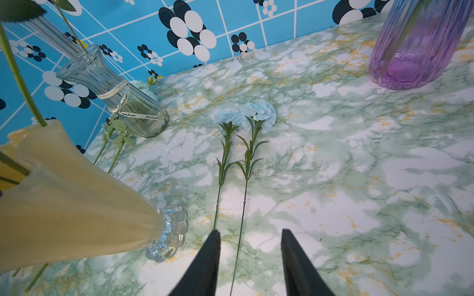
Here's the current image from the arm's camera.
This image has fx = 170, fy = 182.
### Is the yellow vase positioned to the left or right of the gripper in this frame?
left

### Report the distance the yellow vase lies ahead of the fingertips along the gripper's heading. Give it in cm.
5.2 cm

